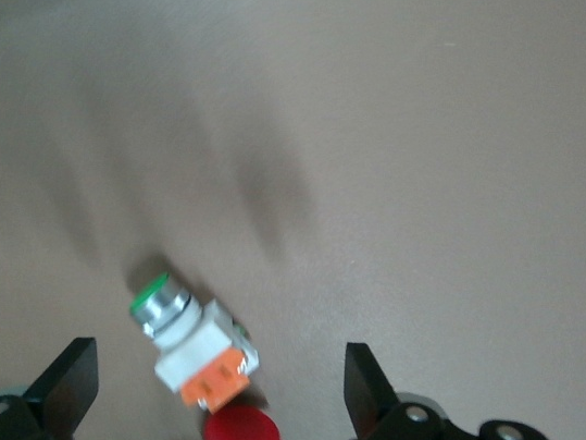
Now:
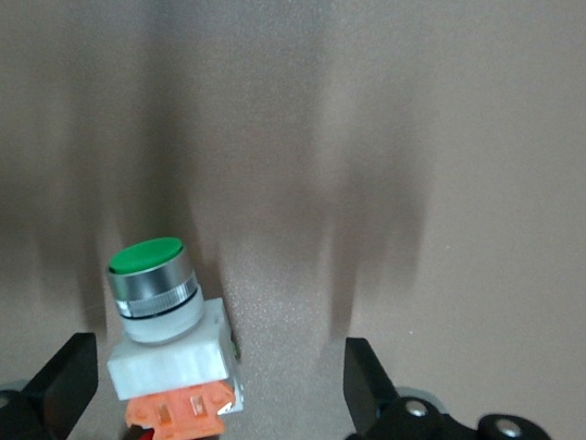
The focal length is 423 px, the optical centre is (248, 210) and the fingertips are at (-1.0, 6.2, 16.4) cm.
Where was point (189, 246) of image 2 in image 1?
[177, 276]
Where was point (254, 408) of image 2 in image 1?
[270, 363]
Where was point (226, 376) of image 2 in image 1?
[230, 343]
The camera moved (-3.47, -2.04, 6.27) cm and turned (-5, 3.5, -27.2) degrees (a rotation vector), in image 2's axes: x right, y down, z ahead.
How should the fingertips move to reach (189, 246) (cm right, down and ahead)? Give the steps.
Match in image 1: (177, 276)
Lens distortion: small
Without the rotation = (177, 276) rotated by (5, -3.5, 27.2) degrees = (138, 195)
Shift in x = 138 - 189 = -51 px
Pixels from centre = 138 - 248 = -110 px
Depth = (focal length * move right - pixels from centre * move ahead) / shift = (423 * (-3.47) - (-110) * 6.27) / (-51) = (-1467.81 - (-689.7)) / (-51) = -778.11 / (-51) = 15.3 cm
Right of the camera = (x - centre x) * depth / focal length = (189 - 248) * 15.3 / 423 = -2.1 cm
Down from the camera = (y - centre y) * depth / focal length = (246 - 210) * 15.3 / 423 = 1.3 cm
From the fingertips = (right, down, depth) - fingertips = (-2.1, 1.3, 15.3) - (-1.0, 6.2, 16.4) = (-1.1, -4.9, -1.1) cm
Between the fingers? no
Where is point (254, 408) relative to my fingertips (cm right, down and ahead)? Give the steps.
Match in image 1: (270, 363)
Lens distortion: small
Without the rotation = (270, 363) rotated by (5, -3.5, 27.2) degrees = (183, 312)
Shift in y = 312 - 408 = -96 px
Pixels from centre = 312 - 210 = 102 px
Depth = (focal length * move down - pixels from centre * move ahead) / shift = (423 * (-2.04) - 102 * 6.27) / (-96) = (-862.92 - 639.54) / (-96) = -1502.46 / (-96) = 15.7 cm
Right of the camera = (x - centre x) * depth / focal length = (254 - 248) * 15.7 / 423 = 0.2 cm
Down from the camera = (y - centre y) * depth / focal length = (408 - 210) * 15.7 / 423 = 7.3 cm
From the fingertips = (right, down, depth) - fingertips = (0.2, 7.3, 15.7) - (-1.0, 6.2, 16.4) = (1.2, 1.1, -0.7) cm
Between the fingers? maybe
